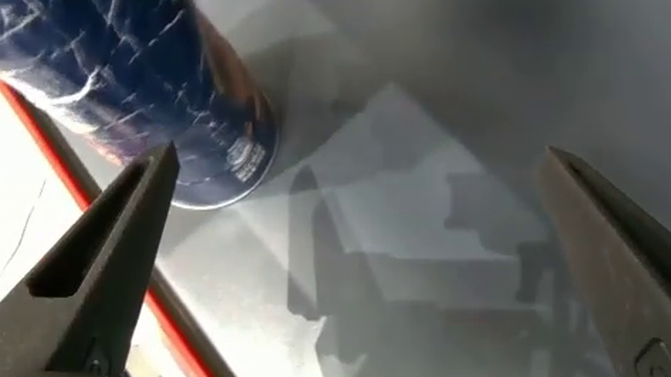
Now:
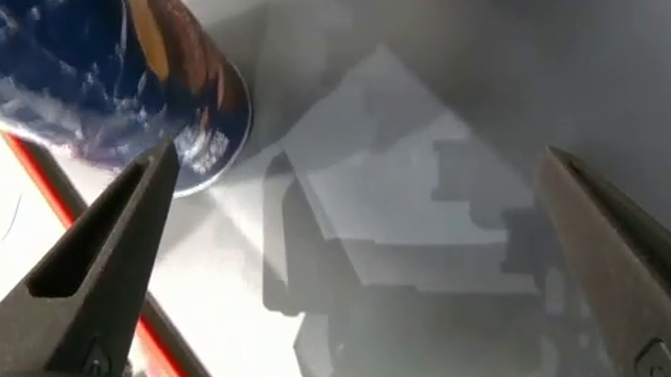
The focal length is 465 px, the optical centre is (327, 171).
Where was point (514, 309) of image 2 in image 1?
[516, 320]
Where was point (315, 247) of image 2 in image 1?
[339, 261]
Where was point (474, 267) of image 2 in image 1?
[480, 281]
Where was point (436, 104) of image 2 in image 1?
[447, 133]
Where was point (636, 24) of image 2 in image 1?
[625, 68]
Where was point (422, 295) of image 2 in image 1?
[433, 306]
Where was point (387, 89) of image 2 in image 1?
[403, 119]
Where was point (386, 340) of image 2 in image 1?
[400, 347]
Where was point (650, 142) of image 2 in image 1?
[637, 172]
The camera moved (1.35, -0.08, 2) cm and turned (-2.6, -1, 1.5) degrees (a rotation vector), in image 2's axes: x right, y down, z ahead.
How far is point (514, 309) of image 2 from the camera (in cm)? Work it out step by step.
Same point in image 1: (516, 320)
Lens distortion: small
Without the rotation = (516, 320) rotated by (2.6, 1, -1.5) degrees = (527, 293)
Parallax in y = 293 − 309 = -16 px
Pixels from centre = 293 − 171 = 122 px
Depth = (focal length × move down − pixels from centre × move ahead) ÷ parallax = (465 × (-0.08) − 122 × 2) ÷ (-16) = (-37.2 − 244) ÷ (-16) = -281.2 ÷ (-16) = 17.6 cm
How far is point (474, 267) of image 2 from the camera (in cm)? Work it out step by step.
Same point in image 1: (480, 281)
Lens distortion: small
Without the rotation = (480, 281) rotated by (2.6, 1, -1.5) degrees = (490, 255)
Parallax in x = 490 − 474 = 16 px
Pixels from centre = 490 − 327 = 163 px
Depth = (focal length × move right − pixels from centre × move ahead) ÷ parallax = (465 × 1.35 − 163 × 2) ÷ 16 = (627.75 − 326) ÷ 16 = 301.75 ÷ 16 = 18.9 cm
